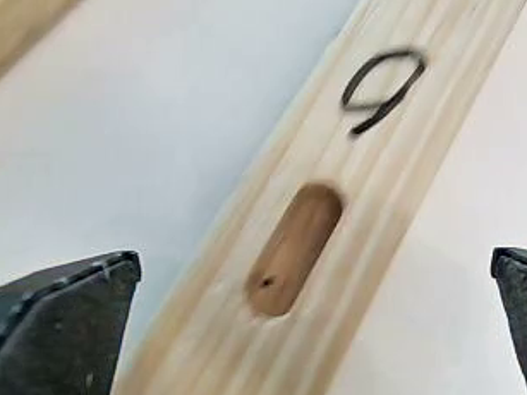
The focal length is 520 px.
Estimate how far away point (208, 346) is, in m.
0.106
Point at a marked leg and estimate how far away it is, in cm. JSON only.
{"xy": [436, 7], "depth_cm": 13.9}
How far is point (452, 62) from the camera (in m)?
0.135
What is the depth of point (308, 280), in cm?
11.3
